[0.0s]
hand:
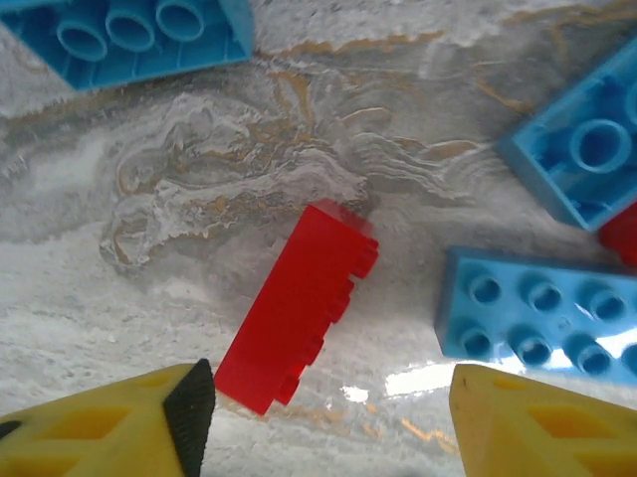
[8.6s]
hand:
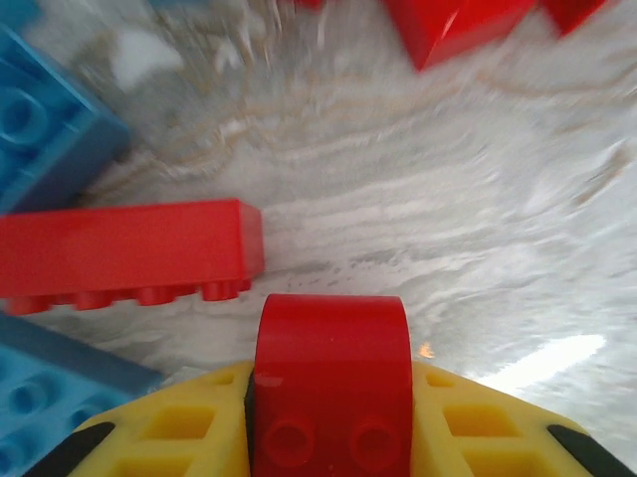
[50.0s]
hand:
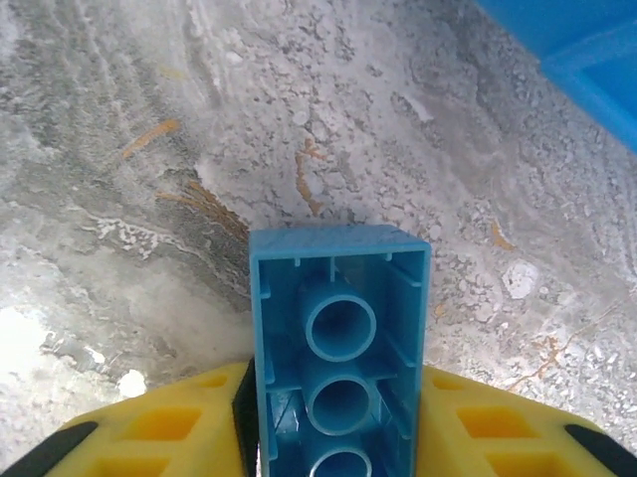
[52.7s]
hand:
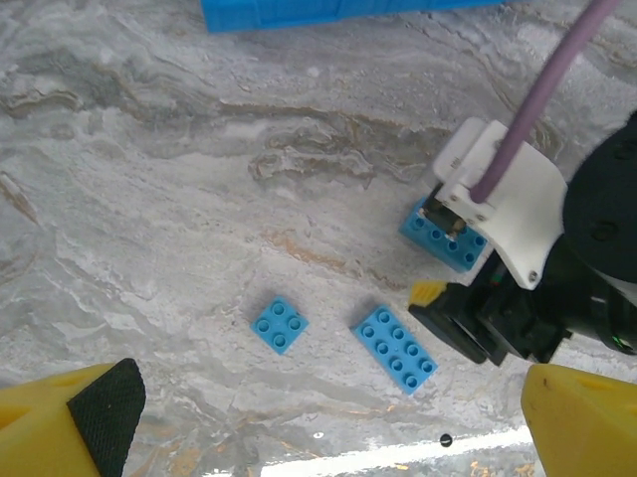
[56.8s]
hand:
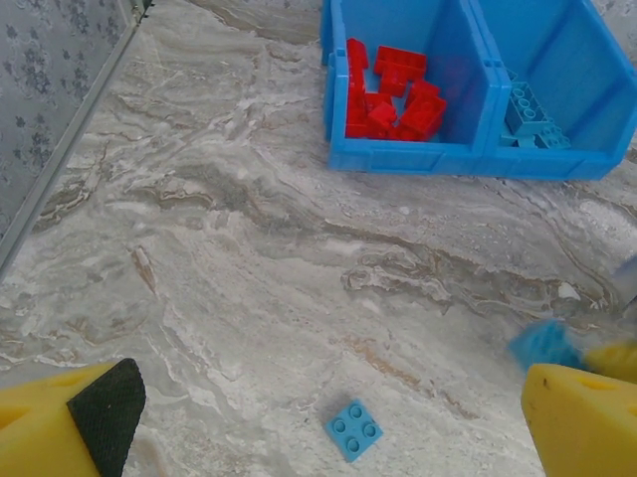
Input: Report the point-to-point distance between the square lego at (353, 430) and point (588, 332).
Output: Estimated: 247 mm.
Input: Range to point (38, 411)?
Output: Its depth is about 67 mm.
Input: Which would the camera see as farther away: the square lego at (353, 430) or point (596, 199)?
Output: Point (596, 199) is the farther one.
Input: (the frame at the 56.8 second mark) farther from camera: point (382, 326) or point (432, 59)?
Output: I'd go with point (432, 59).
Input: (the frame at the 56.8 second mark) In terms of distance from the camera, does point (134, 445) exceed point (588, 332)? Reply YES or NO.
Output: NO.
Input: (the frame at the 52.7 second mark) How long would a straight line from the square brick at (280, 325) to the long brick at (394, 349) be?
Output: It comes to 88 mm.
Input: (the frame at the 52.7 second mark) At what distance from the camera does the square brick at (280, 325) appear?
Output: Approximately 288 mm.
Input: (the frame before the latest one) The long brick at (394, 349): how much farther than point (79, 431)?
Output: About 222 mm.
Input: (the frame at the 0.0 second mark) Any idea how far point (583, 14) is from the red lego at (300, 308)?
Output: 120 mm or so.
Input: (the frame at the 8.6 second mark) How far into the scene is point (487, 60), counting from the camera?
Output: Point (487, 60) sits about 120 mm away.
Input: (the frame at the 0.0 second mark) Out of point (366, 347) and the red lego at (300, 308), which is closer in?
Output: Looks like the red lego at (300, 308).
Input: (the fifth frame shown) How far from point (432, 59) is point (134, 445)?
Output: It comes to 516 mm.
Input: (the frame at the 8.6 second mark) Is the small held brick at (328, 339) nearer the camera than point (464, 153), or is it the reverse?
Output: The small held brick at (328, 339), I think.
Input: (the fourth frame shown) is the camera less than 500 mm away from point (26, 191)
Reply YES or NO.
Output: YES.
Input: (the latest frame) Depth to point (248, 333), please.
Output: Estimated at 336 mm.
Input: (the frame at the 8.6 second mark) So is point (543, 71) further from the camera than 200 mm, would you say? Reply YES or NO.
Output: NO.
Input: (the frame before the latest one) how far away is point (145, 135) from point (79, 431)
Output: Approximately 296 mm.
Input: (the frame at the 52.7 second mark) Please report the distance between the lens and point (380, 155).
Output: It's roughly 341 mm from the lens.
